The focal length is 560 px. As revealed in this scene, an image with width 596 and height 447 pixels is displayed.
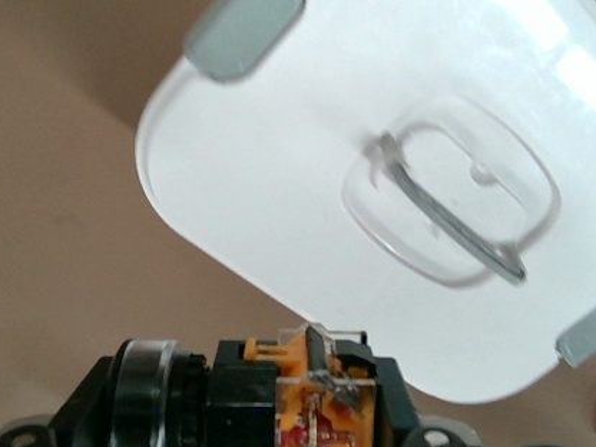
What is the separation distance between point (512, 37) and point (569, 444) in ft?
1.994

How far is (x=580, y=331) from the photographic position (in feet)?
1.248

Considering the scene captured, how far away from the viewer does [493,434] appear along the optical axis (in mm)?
682

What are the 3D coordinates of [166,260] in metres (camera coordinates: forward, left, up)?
(0.507, 0.120, -0.033)

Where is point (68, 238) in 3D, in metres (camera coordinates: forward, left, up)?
(0.485, 0.203, -0.013)

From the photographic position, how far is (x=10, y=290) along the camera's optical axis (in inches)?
19.97

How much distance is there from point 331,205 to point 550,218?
0.133 meters

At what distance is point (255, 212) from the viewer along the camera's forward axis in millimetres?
312

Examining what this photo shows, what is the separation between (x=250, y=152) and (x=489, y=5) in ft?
0.454

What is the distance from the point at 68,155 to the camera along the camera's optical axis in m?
0.444

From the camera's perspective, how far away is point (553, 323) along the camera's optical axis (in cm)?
37.7

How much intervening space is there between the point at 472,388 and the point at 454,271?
10.5 cm

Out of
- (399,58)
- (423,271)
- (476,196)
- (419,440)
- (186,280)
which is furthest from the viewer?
(186,280)

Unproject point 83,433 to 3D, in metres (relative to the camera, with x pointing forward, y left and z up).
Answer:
(0.125, 0.048, -0.047)

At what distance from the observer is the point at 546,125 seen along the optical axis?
30.0 cm

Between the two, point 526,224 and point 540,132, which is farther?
point 526,224

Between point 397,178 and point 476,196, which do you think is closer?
point 397,178

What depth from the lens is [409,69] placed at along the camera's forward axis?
27.6cm

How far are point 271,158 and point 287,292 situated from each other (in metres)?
0.093

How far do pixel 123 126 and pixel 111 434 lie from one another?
1.129ft

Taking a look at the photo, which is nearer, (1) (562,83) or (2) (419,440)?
(2) (419,440)

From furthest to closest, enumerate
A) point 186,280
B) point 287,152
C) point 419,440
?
point 186,280, point 287,152, point 419,440

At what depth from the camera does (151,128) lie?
28.0cm
